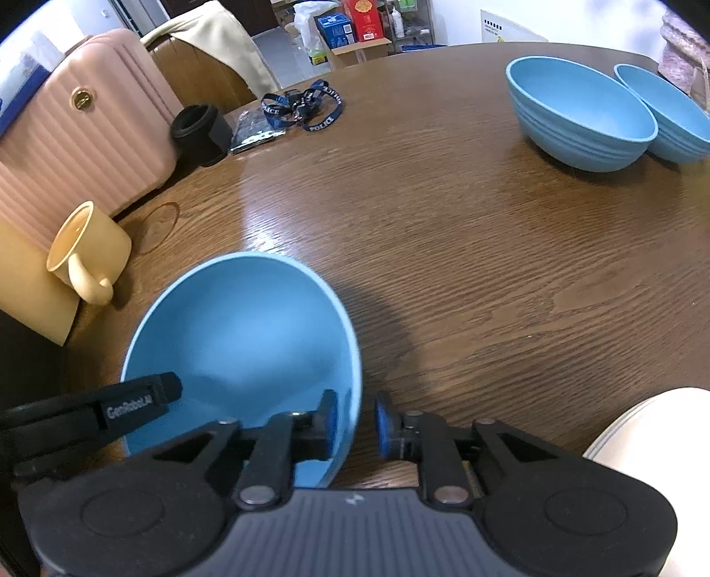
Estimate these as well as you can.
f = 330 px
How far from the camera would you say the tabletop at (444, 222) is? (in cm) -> 24.1 cm
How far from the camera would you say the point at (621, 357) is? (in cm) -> 17.1 cm
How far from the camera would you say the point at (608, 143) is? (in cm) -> 16.4 cm
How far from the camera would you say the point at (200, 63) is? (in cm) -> 39.8 cm
